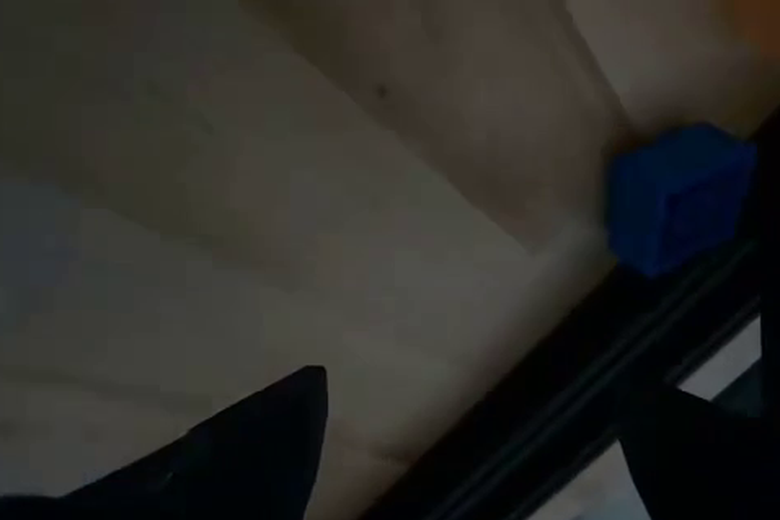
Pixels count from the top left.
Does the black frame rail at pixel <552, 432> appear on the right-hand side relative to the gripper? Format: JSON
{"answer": true}
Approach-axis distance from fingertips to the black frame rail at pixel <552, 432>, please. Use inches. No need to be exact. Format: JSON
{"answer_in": 3}
